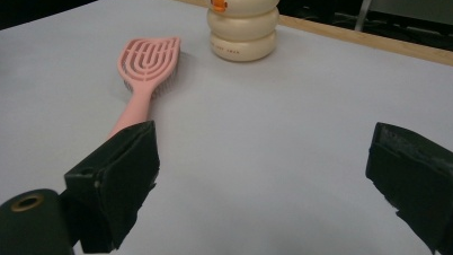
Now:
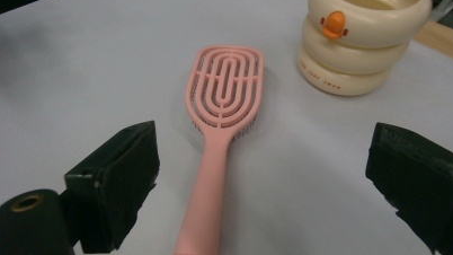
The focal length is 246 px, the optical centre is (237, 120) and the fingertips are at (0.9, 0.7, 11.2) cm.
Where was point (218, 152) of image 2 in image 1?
[143, 94]
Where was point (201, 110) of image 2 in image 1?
[130, 72]
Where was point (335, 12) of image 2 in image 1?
out of view
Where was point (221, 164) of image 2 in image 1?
[145, 100]
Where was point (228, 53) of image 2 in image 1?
[153, 41]
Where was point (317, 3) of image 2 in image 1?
out of view
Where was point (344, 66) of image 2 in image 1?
[237, 34]
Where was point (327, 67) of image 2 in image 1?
[227, 38]
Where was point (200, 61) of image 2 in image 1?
[130, 45]
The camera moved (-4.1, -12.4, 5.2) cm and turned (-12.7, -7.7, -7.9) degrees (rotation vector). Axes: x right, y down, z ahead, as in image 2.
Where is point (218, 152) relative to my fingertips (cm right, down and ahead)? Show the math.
In image 1: (143, 94)
Lens distortion: small
With the camera's turn undone = (143, 94) rotated by (12.7, 7.7, 7.9) degrees = (184, 28)
Shift in y = 28 - 152 = -124 px
Pixels from centre = 28 - 120 = -92 px
Depth = (focal length · move down - pixels from centre · move ahead) / shift = (246 · (-12.4) - (-92) · 5.2) / (-124) = (-3050.4 - (-478.4)) / (-124) = -2572 / (-124) = 20.7 cm
Right of the camera = (x - centre x) · depth / focal length = (218 - 237) · 20.7 / 246 = -1.6 cm
Down from the camera = (y - centre y) · depth / focal length = (152 - 120) · 20.7 / 246 = 2.7 cm
Offset = (right, down, depth) - fingertips = (-1.6, 2.7, 20.7) - (0.9, 0.7, 11.2) = (-2.5, 2.0, 9.5) cm
Would the fingertips close on that exact spot? no
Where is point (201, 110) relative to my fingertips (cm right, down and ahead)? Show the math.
In image 1: (130, 72)
Lens distortion: small
With the camera's turn undone = (130, 72) rotated by (12.7, 7.7, 7.9) degrees = (172, 3)
Shift in y = 3 - 110 = -107 px
Pixels from centre = 3 - 120 = -117 px
Depth = (focal length · move down - pixels from centre · move ahead) / shift = (246 · (-12.4) - (-117) · 5.2) / (-107) = (-3050.4 - (-608.4)) / (-107) = -2442 / (-107) = 22.8 cm
Right of the camera = (x - centre x) · depth / focal length = (201 - 237) · 22.8 / 246 = -3.3 cm
Down from the camera = (y - centre y) · depth / focal length = (110 - 120) · 22.8 / 246 = -0.9 cm
Offset = (right, down, depth) - fingertips = (-3.3, -0.9, 22.8) - (0.9, 0.7, 11.2) = (-4.2, -1.6, 11.6) cm
Would the fingertips close on that exact spot? no
